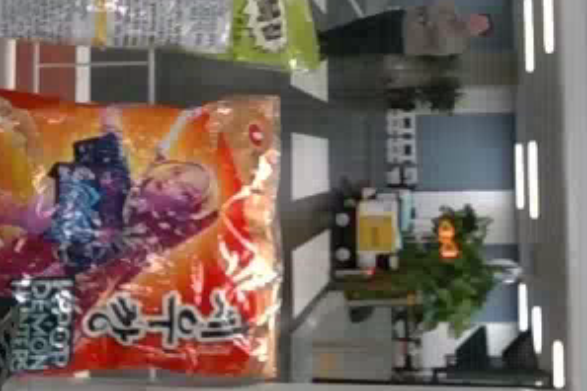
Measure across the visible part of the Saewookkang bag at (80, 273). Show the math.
Real size ~ 13.8 cm
Edges: (78, 369), (86, 105)
Size in pixels = sqrt((86 - 78)**2 + (369 - 105)**2) = 264 px
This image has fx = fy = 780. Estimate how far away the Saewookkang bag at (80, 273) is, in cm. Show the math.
Distance from the camera = focal length * real size / size in pixels = 780 * 13.8 / 264 = 40.8 cm
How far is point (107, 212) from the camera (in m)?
0.406
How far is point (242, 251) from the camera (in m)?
0.444
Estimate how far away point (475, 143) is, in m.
7.093
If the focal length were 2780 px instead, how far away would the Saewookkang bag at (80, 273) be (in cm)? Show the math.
Distance from the camera = focal length * real size / size in pixels = 2780 * 13.8 / 264 = 145.3 cm
